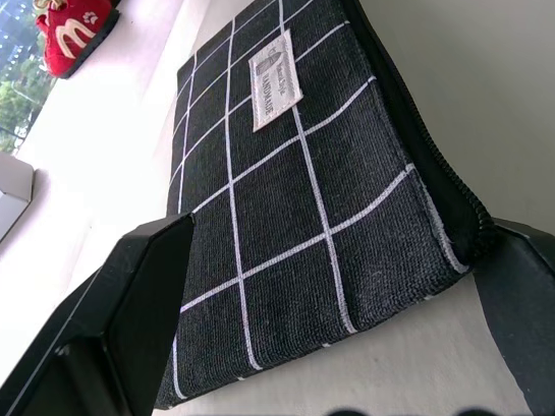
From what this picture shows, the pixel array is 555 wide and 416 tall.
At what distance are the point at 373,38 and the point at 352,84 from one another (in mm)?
25

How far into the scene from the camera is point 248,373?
11.9 cm

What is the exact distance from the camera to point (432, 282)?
88 mm

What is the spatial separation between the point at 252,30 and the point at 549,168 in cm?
16.5

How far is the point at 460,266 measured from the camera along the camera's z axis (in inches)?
3.43

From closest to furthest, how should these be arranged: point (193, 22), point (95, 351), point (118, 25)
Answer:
point (95, 351), point (193, 22), point (118, 25)

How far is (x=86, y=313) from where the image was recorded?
0.206 feet

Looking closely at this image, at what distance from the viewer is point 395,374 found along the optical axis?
0.326ft

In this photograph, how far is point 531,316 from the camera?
71 mm

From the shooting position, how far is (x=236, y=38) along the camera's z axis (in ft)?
0.726

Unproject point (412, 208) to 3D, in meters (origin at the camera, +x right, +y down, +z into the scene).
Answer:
(0.032, 0.000, 0.095)

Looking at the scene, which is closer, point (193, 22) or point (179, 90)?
point (179, 90)

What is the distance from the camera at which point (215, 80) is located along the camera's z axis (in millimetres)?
214

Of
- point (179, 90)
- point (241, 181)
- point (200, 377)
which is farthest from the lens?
point (179, 90)

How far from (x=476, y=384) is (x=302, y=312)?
45 mm

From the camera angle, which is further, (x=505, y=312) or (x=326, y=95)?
(x=326, y=95)

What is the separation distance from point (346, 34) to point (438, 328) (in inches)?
4.32

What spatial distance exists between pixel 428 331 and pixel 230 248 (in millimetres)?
70

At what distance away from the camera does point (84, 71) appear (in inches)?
18.93

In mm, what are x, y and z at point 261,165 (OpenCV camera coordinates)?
(-6, -16, 150)

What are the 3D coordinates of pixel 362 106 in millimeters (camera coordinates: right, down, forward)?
(26, -32, 126)

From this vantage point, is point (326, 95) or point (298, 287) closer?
point (298, 287)
